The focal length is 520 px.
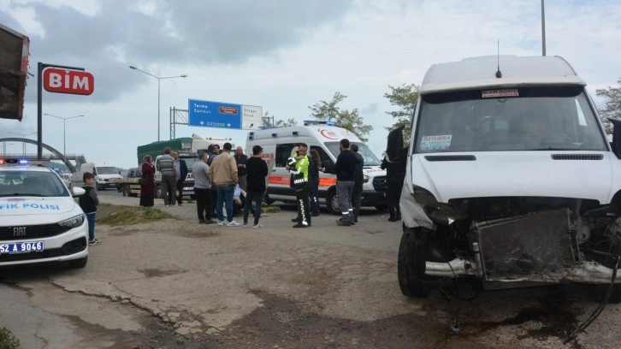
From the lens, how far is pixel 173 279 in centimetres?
706

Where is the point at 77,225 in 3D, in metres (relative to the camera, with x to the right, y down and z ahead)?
(-3.30, 0.72, 7.36)

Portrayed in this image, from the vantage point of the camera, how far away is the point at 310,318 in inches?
210

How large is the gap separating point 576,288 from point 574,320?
1.00 metres

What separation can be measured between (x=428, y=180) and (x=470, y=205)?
43 cm

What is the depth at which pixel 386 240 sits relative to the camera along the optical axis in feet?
31.2

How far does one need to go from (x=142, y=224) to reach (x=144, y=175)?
10.4ft

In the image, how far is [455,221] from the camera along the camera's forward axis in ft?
15.3

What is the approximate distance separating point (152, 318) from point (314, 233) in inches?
214

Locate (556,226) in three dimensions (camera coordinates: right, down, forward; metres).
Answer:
(2.08, 0.44, 4.40)

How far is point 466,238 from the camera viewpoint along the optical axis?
183 inches

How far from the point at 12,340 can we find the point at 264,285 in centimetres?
308

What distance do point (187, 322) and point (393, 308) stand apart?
2.12 metres

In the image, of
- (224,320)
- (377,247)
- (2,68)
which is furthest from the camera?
(377,247)

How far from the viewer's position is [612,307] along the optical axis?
500 centimetres

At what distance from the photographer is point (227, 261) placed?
26.6 feet

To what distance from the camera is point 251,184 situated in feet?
36.0

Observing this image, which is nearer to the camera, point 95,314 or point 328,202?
point 95,314

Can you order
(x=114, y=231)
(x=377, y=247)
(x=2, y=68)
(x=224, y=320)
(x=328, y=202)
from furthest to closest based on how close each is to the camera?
(x=328, y=202), (x=114, y=231), (x=377, y=247), (x=224, y=320), (x=2, y=68)

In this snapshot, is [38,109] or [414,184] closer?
[414,184]

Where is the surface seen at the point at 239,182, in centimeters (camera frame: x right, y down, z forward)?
(-184, 21, 1334)

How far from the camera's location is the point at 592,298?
5.16 meters

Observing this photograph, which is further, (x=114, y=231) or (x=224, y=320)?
(x=114, y=231)
